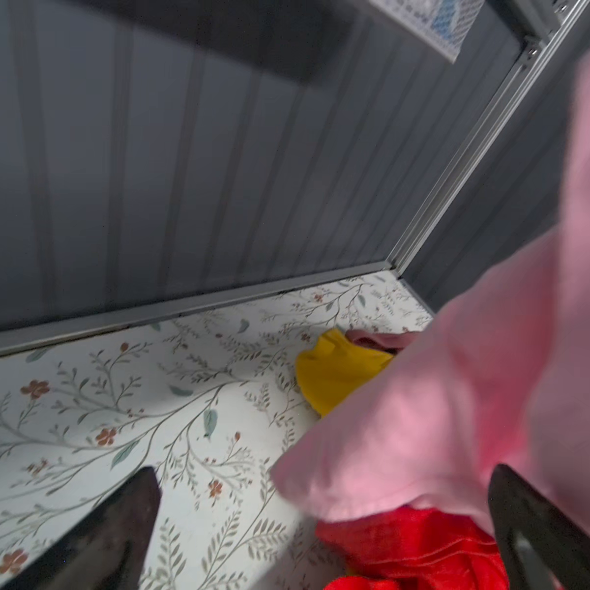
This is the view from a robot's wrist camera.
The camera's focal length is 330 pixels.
Which way should you move, and how far in each direction, so you point directly at the red cloth at 412,549, in inches? Round it. Reply in plain English. Translate 2 inches to the right and 6 inches down.
